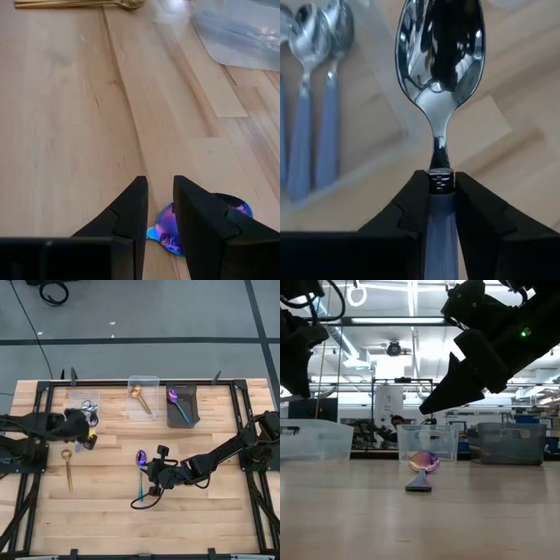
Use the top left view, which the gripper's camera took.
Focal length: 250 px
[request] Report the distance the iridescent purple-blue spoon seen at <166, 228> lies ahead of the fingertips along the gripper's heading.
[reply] 4.6cm ahead.
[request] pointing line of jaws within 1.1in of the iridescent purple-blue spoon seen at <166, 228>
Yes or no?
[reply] no
